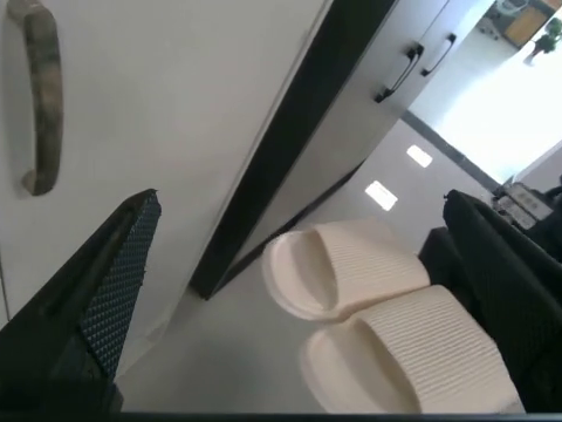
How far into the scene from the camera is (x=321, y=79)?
20.30 inches

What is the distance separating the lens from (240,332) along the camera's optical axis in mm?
992

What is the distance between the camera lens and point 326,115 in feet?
1.870

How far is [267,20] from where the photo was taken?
0.281 meters

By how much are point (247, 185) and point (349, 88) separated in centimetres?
24.4

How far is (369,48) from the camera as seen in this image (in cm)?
49.5

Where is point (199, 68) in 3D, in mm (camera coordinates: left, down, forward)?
(56, -97, 262)

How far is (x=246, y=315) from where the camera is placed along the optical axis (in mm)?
1030

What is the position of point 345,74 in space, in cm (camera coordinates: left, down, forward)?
(-8.6, -18.1, 51.1)

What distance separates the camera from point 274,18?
287 millimetres

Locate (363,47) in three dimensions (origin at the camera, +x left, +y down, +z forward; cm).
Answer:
(-10.4, -20.5, 48.4)

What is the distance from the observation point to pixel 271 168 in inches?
25.49

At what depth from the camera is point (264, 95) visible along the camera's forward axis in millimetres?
373
